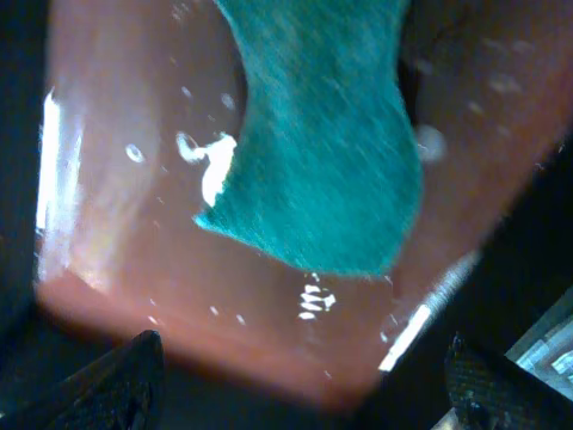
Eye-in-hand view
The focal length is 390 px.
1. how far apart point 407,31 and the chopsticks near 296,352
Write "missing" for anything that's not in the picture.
missing
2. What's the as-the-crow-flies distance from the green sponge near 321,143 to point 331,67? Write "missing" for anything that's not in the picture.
0.020 meters
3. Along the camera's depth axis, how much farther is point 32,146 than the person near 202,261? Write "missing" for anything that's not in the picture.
missing
